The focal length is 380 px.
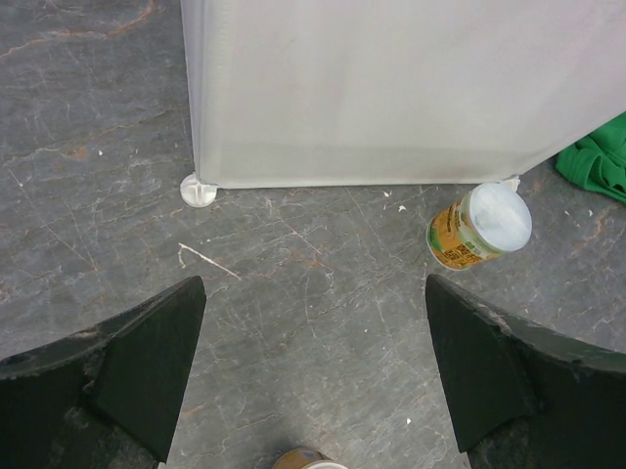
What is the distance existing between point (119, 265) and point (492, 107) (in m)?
0.361

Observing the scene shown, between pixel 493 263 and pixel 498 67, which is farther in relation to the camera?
pixel 493 263

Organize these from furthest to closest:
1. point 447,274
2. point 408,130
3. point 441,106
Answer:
point 447,274 > point 408,130 > point 441,106

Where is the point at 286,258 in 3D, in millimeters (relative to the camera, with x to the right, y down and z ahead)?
(-34, 25, 395)

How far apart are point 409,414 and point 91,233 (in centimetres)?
35.1

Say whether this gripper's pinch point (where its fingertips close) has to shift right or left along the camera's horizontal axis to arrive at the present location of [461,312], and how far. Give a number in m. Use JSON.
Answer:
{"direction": "right", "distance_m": 0.044}

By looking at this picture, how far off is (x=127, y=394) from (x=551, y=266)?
53.9 centimetres

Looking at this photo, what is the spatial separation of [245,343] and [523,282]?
0.349 metres

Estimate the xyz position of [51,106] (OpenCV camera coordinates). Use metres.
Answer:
(-0.267, -0.128, 0.377)

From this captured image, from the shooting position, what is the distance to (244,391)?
0.342 meters

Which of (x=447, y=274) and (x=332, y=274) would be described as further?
(x=447, y=274)

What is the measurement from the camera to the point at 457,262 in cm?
43.0

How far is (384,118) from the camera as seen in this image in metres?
0.318

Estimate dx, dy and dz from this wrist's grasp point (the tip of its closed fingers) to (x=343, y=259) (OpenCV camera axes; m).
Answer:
(0.029, 0.008, 0.265)

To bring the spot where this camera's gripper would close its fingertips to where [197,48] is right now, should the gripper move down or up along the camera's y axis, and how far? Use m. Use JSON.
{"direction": "up", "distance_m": 0.128}

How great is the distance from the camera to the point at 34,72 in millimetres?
383

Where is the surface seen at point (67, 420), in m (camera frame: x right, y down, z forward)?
(-0.045, 0.033, 0.067)

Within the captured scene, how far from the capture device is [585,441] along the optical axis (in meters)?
0.063

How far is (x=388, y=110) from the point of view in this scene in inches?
12.13

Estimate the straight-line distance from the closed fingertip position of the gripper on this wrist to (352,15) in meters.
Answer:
0.157

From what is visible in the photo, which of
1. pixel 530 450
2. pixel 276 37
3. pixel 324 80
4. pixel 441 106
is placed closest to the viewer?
pixel 530 450

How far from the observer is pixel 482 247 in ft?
1.266

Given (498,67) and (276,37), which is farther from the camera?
(498,67)

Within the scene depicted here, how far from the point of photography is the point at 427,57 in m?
0.255

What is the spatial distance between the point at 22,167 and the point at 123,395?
36.4cm

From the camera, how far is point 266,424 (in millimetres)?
338

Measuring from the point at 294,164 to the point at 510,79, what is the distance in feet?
0.640
